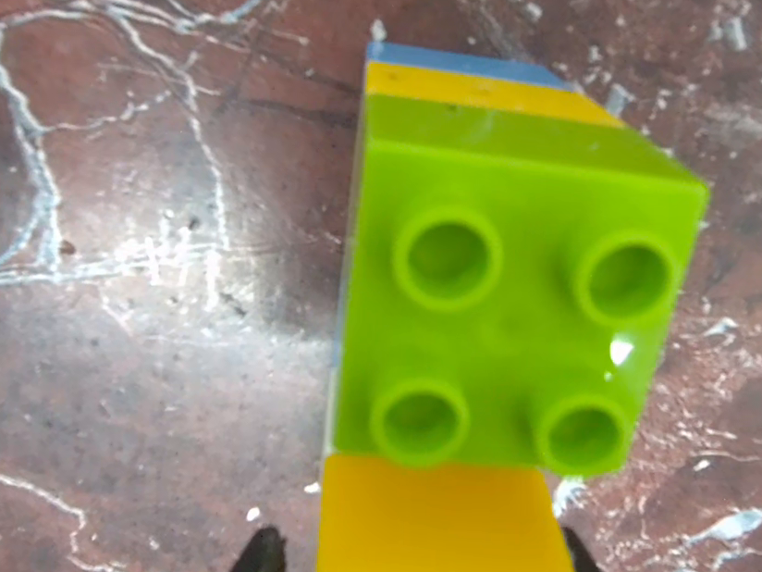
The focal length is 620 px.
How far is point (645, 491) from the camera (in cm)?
14.5
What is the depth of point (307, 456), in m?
0.136
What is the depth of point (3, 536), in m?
0.138
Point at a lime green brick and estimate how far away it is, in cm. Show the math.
Location: (522, 221)
Edges: (347, 273), (671, 314)
Span in the image = sqrt((671 - 347)^2 + (314 - 273)^2) = 327 px
Real span ≈ 3.5 cm
Distance = focal length * real span / span in the image = 620 * 3.5 / 327 = 6.6 cm
